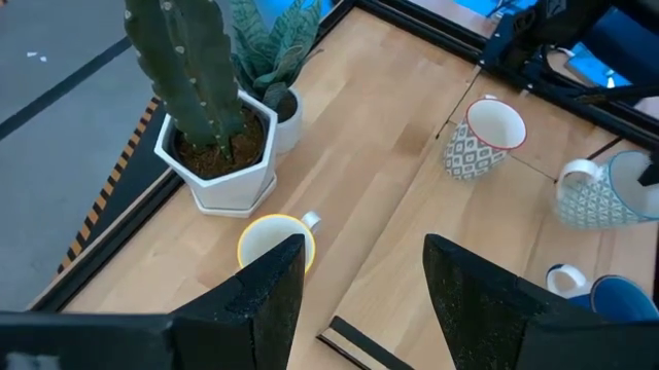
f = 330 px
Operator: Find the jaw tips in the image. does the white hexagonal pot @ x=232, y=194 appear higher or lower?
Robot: higher
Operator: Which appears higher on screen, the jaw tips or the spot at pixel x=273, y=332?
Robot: the jaw tips
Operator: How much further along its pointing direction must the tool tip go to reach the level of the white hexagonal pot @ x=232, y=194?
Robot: 30.3cm
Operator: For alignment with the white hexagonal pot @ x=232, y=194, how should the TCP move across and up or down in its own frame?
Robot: 14.0cm to the left, then 9.8cm down
